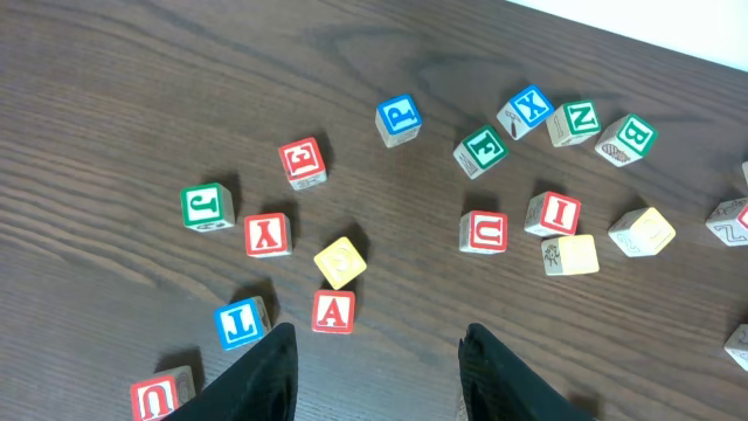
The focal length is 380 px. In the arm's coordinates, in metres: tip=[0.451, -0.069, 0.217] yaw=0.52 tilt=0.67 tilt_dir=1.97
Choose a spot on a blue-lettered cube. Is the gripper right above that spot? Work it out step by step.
Blue-lettered cube: pixel (399, 121)
Spot straight below the gripper: (351, 309)
Gap right in the picture: about 0.036 m
Gap up in the picture: about 0.149 m
Picture right, in the arm's axes = (cos(yaw), sin(yaw)) = (cos(0.52), sin(0.52)) = (0.868, 0.497)
Picture up, in the arm's axes = (-sin(yaw), cos(yaw)) = (-0.497, 0.868)
Move = gap right * picture right + gap up * picture up = 0.036 * (0.868, 0.497) + 0.149 * (-0.497, 0.868) = (-0.043, 0.147) m
Goal = tip + move = (0.451, -0.069) + (-0.043, 0.147) = (0.408, 0.078) m
Distance to move = sqrt((-0.043)^2 + 0.147^2) = 0.153 m
Lined up (within 0.02 m)? 0.153 >= 0.02, so no
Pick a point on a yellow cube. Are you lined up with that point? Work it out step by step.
Yellow cube: pixel (339, 261)
Spot straight below the gripper: (351, 309)
Gap right in the picture: about -0.010 m
Gap up in the picture: about 0.035 m
Picture right, in the arm's axes = (cos(yaw), sin(yaw)) = (cos(0.52), sin(0.52)) = (0.868, 0.497)
Picture up, in the arm's axes = (-sin(yaw), cos(yaw)) = (-0.497, 0.868)
Move = gap right * picture right + gap up * picture up = -0.010 * (0.868, 0.497) + 0.035 * (-0.497, 0.868) = (-0.026, 0.025) m
Goal = tip + move = (0.451, -0.069) + (-0.026, 0.025) = (0.425, -0.044) m
Distance to move = sqrt((-0.026)^2 + 0.025^2) = 0.036 m
Lined up (within 0.02 m)? 0.036 >= 0.02, so no
